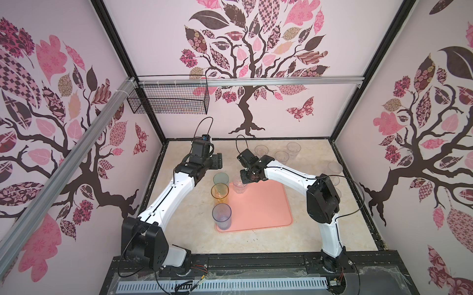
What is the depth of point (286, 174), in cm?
59.4
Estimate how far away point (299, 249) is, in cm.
80.8
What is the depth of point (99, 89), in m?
0.706
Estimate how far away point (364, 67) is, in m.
0.913
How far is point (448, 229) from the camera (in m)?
0.591
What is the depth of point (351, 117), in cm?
110.2
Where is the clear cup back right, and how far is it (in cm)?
(292, 149), 112.7 cm
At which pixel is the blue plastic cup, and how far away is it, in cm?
(221, 212), 80.8 cm
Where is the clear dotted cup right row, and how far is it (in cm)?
(335, 167), 100.7 cm
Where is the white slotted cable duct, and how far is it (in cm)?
(168, 284), 71.7 cm
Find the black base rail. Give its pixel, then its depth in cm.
(370, 267), 75.2 cm
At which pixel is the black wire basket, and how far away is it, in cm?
(152, 95), 96.1 cm
